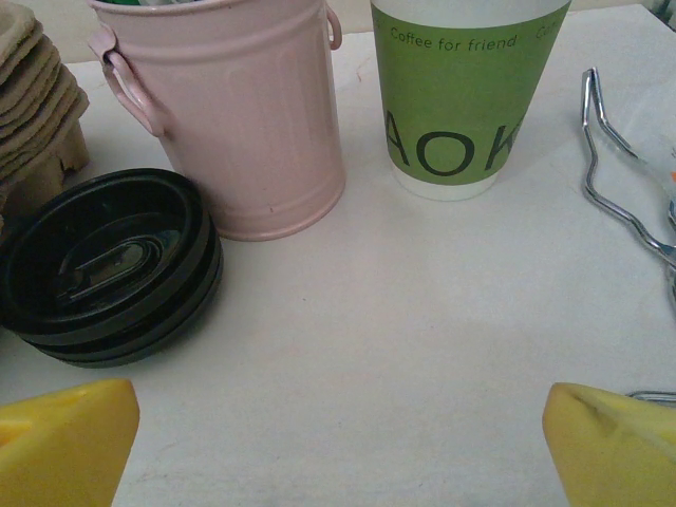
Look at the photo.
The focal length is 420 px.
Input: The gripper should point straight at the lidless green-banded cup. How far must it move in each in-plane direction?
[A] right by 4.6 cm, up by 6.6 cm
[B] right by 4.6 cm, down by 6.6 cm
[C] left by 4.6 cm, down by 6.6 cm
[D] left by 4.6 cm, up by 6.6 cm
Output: A
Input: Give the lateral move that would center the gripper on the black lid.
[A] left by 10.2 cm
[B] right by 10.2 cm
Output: A
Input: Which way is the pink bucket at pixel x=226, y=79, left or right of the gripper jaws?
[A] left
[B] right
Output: A
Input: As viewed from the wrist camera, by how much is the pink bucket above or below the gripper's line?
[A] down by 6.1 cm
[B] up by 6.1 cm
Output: B
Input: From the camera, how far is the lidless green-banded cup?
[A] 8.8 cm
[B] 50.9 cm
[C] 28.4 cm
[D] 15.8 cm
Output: D
